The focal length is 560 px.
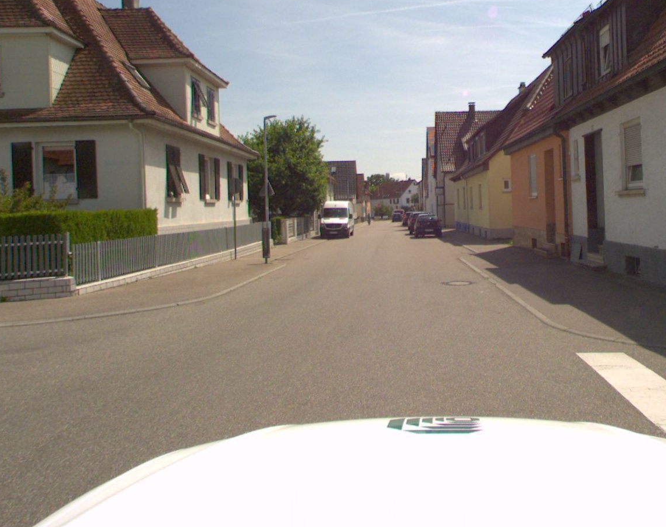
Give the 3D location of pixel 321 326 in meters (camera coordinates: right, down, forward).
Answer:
(-0.08, 0.81, 7.83)

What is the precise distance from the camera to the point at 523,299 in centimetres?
921

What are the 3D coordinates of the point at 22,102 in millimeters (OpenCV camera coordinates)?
(-8739, -4665, 17603)

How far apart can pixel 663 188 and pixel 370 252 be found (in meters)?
14.5

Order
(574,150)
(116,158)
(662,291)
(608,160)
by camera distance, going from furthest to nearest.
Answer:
(116,158) > (574,150) > (608,160) > (662,291)

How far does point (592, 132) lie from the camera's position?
12163 mm

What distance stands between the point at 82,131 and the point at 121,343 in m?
11.8

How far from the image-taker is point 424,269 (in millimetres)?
15133

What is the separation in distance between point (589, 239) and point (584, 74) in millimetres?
4430

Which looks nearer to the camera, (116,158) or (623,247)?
(623,247)

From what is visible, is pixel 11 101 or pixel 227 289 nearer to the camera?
pixel 227 289

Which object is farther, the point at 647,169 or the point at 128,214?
the point at 128,214

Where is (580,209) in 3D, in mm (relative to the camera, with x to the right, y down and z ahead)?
(6331, -1311, 13480)

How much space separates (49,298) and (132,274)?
2.68 metres

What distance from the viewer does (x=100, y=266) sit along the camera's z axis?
13518 mm

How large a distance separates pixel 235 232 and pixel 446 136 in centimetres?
3468

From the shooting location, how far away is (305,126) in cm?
4027

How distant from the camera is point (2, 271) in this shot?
12.3 metres

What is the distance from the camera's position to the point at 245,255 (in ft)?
78.0

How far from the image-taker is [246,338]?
291 inches

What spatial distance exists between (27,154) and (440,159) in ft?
140

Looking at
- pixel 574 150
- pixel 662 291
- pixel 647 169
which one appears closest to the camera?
pixel 662 291

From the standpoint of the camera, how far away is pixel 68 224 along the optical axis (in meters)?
13.0
